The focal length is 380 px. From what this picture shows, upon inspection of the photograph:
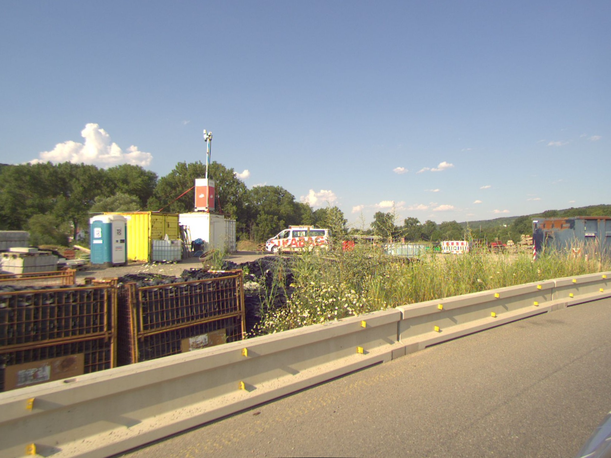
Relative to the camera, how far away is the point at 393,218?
4.92 meters

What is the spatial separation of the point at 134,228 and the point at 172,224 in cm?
205

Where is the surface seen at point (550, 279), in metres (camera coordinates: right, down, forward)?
(4.22, 0.83, 6.42)

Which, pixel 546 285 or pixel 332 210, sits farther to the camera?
pixel 546 285

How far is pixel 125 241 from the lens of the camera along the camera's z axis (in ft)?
66.5

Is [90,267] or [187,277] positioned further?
[90,267]

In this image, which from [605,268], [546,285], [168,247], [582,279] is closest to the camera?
[546,285]

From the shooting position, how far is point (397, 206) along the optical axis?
16.1ft

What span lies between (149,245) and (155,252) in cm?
56

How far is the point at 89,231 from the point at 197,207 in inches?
373

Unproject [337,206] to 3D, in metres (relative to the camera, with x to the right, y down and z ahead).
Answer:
(0.48, -0.33, 5.72)

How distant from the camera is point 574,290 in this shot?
688cm

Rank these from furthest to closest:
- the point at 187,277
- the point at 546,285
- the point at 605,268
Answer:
1. the point at 605,268
2. the point at 546,285
3. the point at 187,277

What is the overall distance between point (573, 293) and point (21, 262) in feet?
52.2

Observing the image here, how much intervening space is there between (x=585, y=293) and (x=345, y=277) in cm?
484

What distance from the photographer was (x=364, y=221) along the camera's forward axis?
227 inches

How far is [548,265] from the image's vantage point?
7.51m

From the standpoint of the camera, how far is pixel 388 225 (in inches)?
197

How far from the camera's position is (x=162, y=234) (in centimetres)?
2082

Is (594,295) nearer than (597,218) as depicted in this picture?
Yes

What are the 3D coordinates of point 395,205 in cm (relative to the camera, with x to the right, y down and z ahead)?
(117, -29, 492)

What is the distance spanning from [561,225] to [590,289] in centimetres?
1018

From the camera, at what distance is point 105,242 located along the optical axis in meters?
17.1
